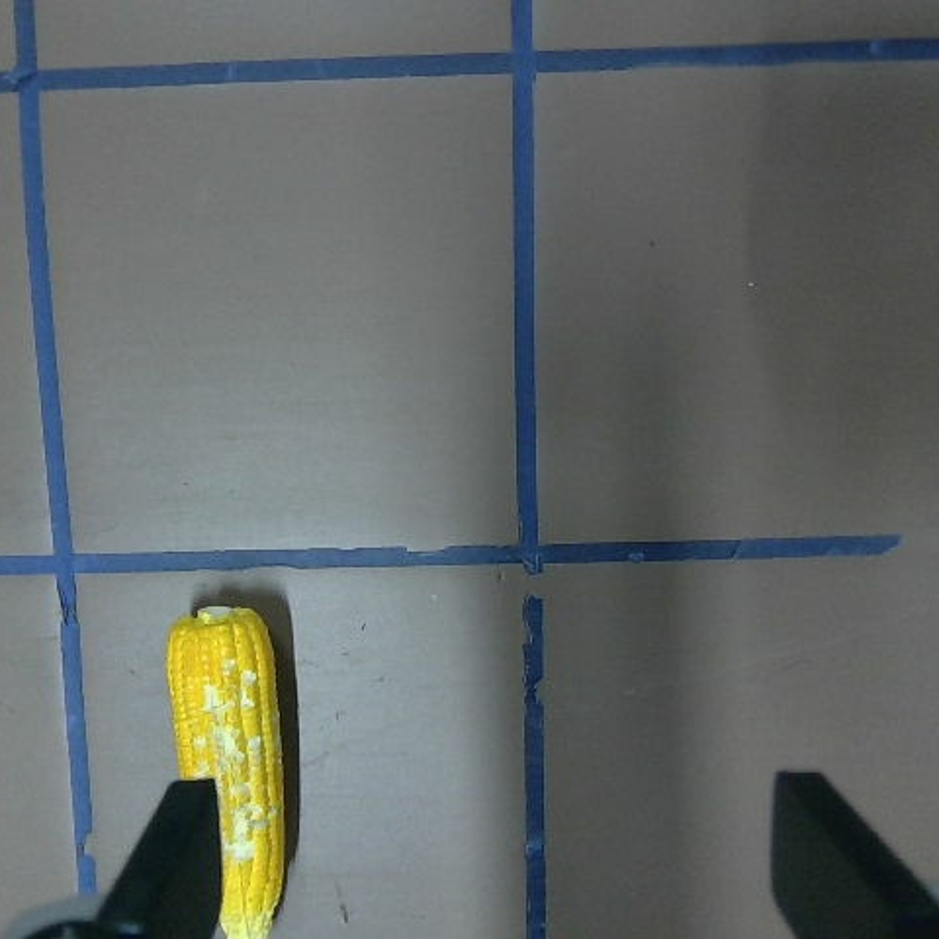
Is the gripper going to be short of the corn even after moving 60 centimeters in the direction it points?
no
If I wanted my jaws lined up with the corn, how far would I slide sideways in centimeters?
left 10.4 centimeters
